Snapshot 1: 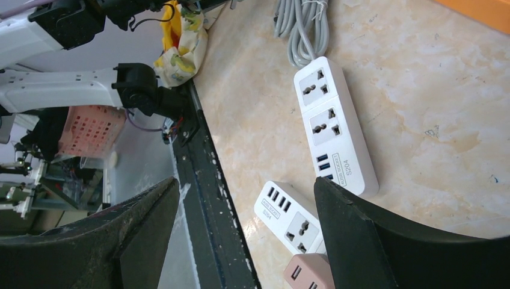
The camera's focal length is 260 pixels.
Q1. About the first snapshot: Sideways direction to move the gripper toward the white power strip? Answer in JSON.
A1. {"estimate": "right"}

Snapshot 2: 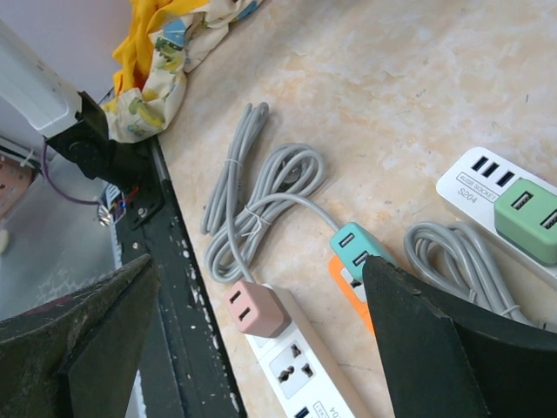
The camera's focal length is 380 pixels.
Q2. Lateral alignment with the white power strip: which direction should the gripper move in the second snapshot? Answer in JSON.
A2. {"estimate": "right"}

